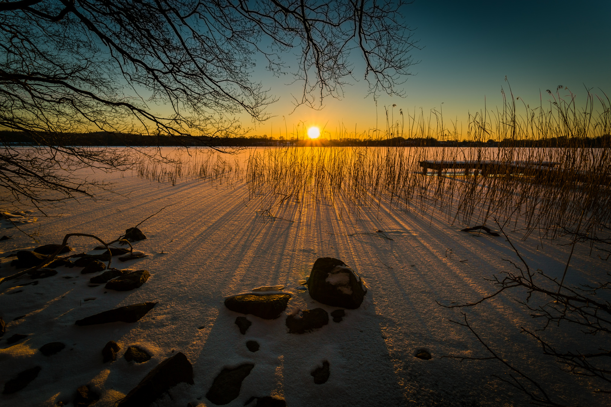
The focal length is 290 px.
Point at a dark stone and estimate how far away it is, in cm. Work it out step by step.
Position in the image: (118, 314)
Opposite edges: (75, 323), (156, 302)
Size in the image = √((156 - 75)² + (323 - 302)²) = 84 px
True size ≈ 45.0 cm
Depth = focal length × true size / size in the image = 290 × 45.0 / 84 = 155.4 cm
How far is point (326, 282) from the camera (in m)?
1.749
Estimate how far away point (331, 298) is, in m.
1.712
